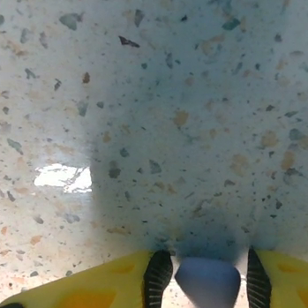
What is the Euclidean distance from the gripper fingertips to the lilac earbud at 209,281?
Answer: 0.8cm
